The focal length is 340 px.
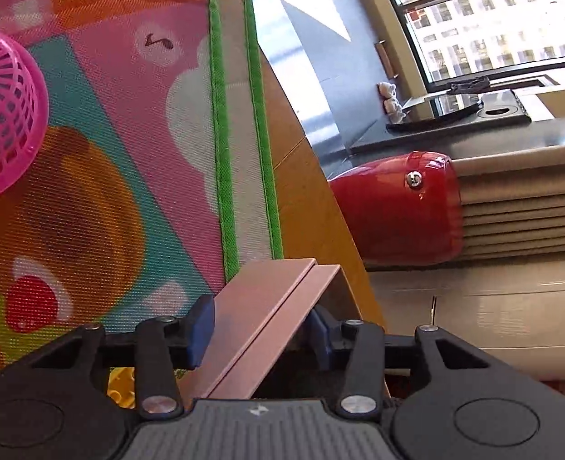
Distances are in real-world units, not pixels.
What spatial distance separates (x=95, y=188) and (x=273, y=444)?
0.138 metres

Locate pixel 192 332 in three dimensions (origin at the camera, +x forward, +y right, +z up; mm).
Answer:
(98, -27, -31)

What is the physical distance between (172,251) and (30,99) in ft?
0.347

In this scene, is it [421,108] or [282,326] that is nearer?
[282,326]

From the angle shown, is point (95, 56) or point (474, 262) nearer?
point (95, 56)

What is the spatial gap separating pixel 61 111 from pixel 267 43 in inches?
49.12

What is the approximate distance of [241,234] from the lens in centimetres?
21.5

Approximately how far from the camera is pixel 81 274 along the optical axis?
0.435 feet

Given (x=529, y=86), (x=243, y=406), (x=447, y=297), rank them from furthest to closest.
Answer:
1. (x=529, y=86)
2. (x=447, y=297)
3. (x=243, y=406)

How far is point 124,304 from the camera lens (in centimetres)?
14.9

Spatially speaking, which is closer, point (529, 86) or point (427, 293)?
point (427, 293)

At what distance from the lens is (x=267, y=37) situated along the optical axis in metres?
1.189

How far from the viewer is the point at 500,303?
74.6cm

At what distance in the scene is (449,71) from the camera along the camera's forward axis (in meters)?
2.258

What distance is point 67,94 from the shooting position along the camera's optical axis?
0.128 meters

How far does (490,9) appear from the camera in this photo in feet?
5.785

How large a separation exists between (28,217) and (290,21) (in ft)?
5.052

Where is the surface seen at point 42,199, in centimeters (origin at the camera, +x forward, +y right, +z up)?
(12.0, -10.3, 1.3)

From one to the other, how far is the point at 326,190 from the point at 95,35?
0.232 m

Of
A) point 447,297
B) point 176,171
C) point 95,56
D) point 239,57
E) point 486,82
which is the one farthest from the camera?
point 486,82

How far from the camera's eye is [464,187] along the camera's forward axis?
0.872 metres

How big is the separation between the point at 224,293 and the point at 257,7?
1351 millimetres

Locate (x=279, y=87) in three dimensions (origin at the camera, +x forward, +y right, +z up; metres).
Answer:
(0.265, -0.001, 0.118)
